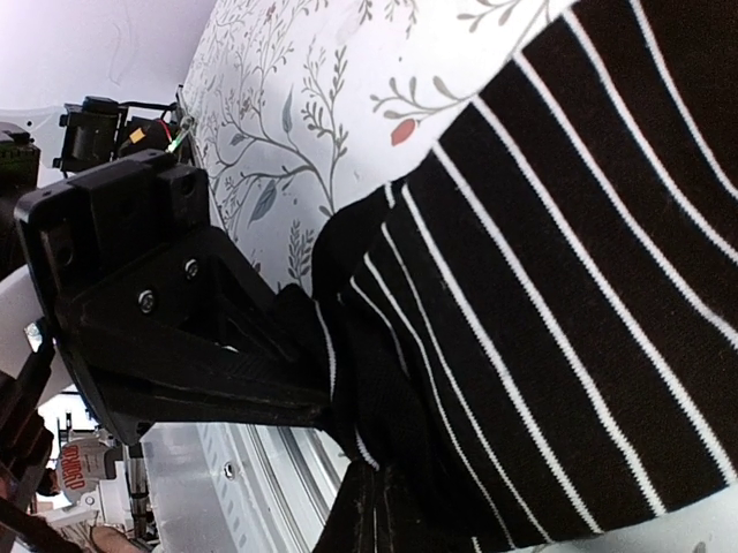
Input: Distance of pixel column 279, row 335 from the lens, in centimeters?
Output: 11.5 cm
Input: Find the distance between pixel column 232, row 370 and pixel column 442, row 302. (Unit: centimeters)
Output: 5.6 cm
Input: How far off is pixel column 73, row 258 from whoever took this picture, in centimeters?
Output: 9.6 cm
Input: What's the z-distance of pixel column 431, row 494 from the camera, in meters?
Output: 0.079 m
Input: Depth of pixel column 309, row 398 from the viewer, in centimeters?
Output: 9.9 cm
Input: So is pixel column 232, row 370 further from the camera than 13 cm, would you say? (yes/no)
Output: no
